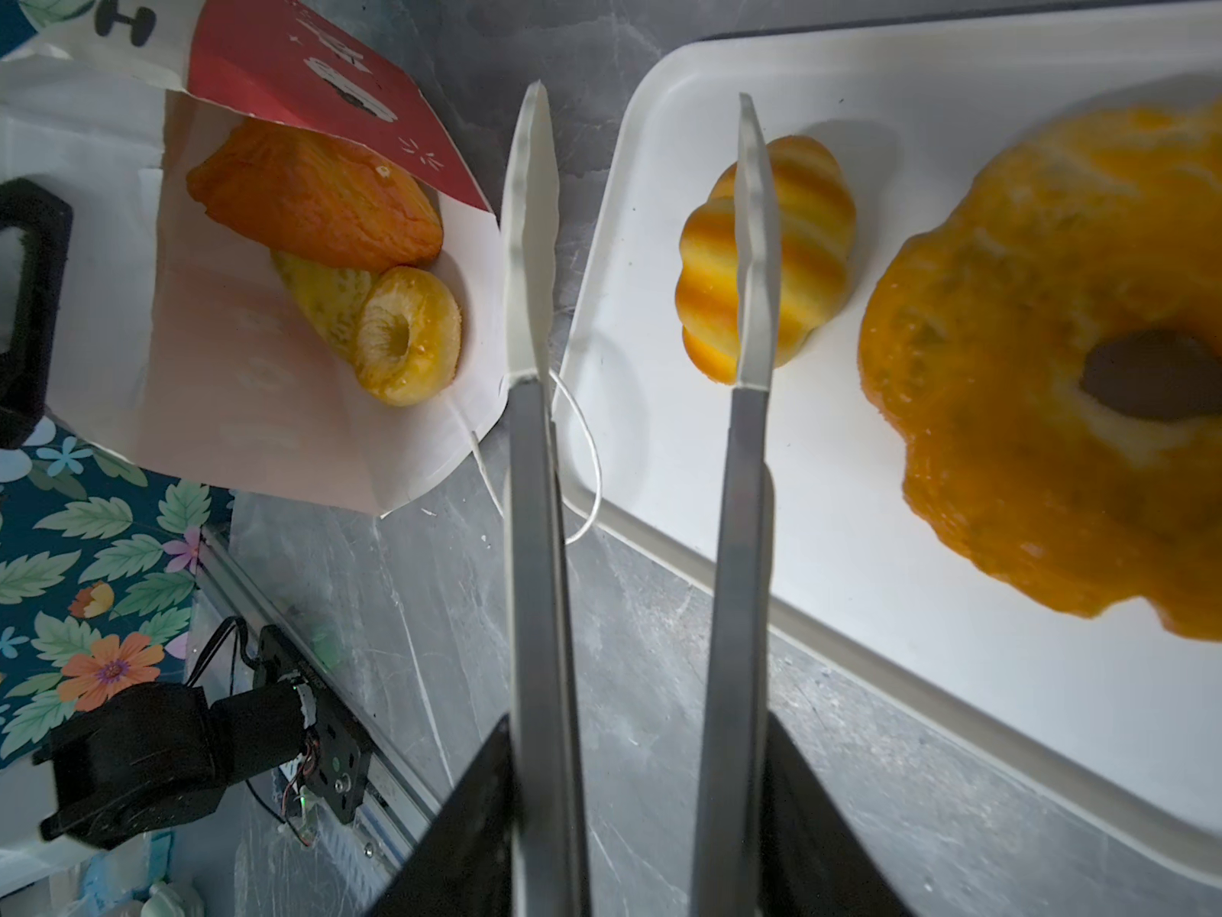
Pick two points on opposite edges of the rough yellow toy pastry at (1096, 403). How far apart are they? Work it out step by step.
True span ~ 13.4 cm
Edges: (1096, 113), (1096, 614)
Apparent span = 614 - 113 = 501 px
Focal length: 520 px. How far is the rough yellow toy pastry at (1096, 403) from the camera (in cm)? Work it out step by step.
Depth = focal length * true span / apparent span = 520 * 13.4 / 501 = 13.9 cm
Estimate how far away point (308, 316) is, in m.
0.356
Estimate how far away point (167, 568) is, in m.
0.625
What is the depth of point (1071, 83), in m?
0.170
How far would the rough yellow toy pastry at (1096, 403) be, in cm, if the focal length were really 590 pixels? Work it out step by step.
Depth = focal length * true span / apparent span = 590 * 13.4 / 501 = 15.8 cm
